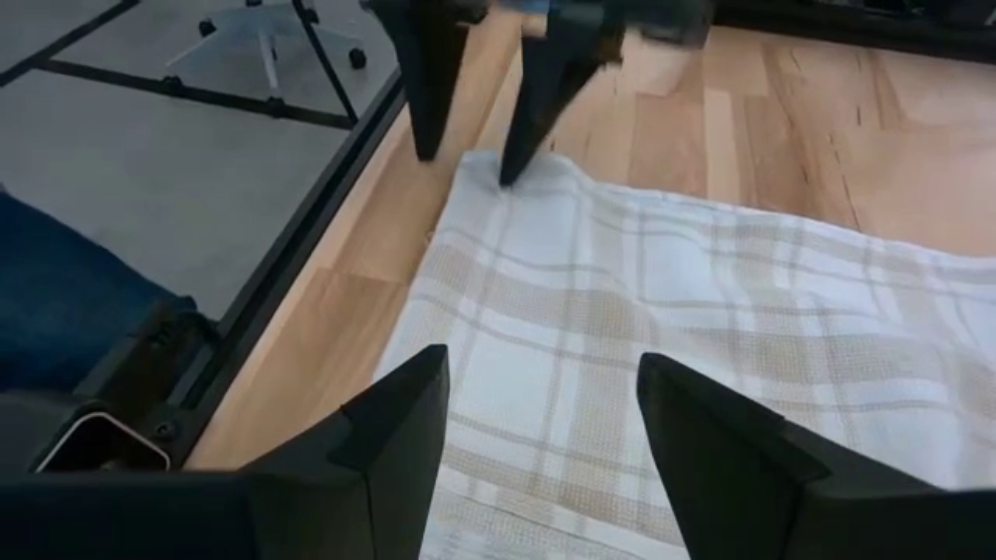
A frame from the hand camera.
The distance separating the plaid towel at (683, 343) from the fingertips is 0.124 metres.
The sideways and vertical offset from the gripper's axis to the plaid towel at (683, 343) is 0.067 metres to the right and 0.043 metres down.
